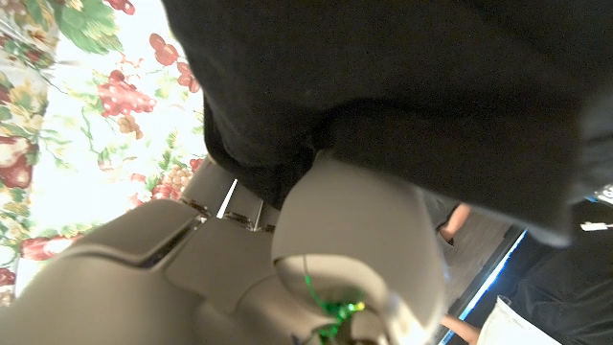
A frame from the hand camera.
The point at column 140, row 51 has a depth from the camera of 0.387 metres.
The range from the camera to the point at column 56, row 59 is 0.324 metres.
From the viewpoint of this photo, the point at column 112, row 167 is 0.434 metres away.
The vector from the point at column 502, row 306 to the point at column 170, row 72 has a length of 1.449 metres.
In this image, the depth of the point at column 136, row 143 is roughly 0.444 metres.
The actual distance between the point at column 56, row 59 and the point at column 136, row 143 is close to 0.158 metres.
